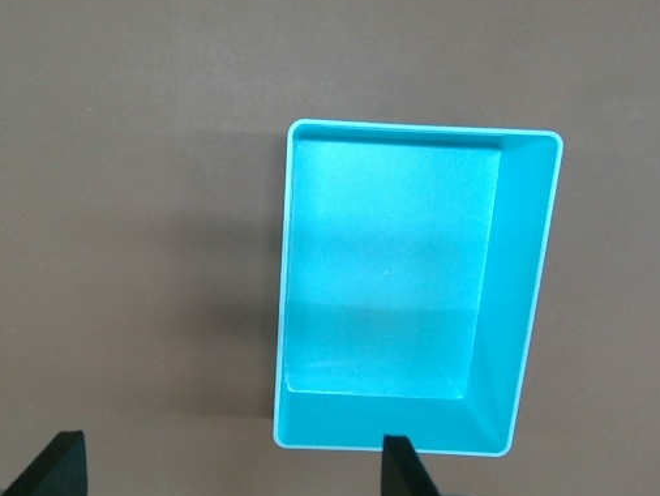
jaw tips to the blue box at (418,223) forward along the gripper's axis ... 402 millimeters
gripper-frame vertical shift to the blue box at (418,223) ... up 58 millimeters
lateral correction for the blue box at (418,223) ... right
